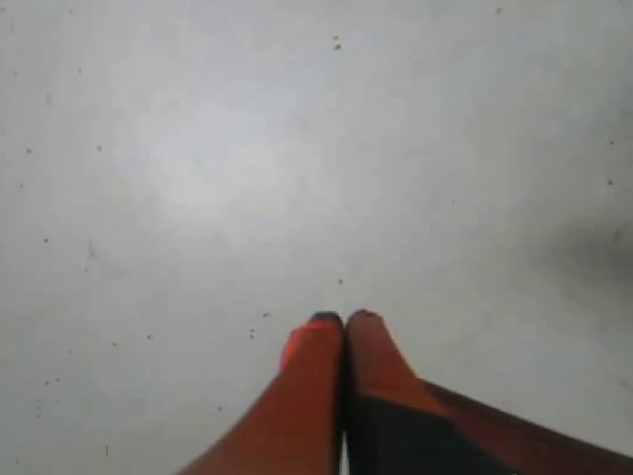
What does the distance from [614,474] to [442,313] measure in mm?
70

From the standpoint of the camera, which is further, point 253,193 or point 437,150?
point 253,193

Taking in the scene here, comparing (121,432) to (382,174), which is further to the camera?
(121,432)

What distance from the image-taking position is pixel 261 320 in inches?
9.23

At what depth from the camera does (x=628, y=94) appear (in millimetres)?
152

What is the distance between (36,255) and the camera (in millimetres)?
275

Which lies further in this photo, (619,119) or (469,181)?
(469,181)

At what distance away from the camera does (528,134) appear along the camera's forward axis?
0.167m

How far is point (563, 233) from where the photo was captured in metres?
0.173

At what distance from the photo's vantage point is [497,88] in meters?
0.165

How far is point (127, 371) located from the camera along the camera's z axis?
277 mm

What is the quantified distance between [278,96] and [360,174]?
0.038m

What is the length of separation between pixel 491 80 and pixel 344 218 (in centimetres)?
6.6

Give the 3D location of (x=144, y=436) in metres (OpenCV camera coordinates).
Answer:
(-0.079, 0.092, 0.289)

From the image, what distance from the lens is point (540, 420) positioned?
0.199 metres

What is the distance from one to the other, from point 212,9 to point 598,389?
173 millimetres

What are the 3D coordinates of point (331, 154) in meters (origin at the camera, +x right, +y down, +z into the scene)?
(0.005, -0.028, 0.195)

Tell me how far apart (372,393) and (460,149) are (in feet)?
0.352

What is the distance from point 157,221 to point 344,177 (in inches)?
3.32

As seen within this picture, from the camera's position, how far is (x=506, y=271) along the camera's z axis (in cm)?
18.5

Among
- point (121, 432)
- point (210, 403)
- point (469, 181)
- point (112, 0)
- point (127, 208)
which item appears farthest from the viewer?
point (121, 432)

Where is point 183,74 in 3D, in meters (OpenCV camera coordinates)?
(-0.047, -0.057, 0.208)

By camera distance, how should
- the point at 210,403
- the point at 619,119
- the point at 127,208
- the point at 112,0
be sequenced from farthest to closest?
1. the point at 210,403
2. the point at 127,208
3. the point at 112,0
4. the point at 619,119
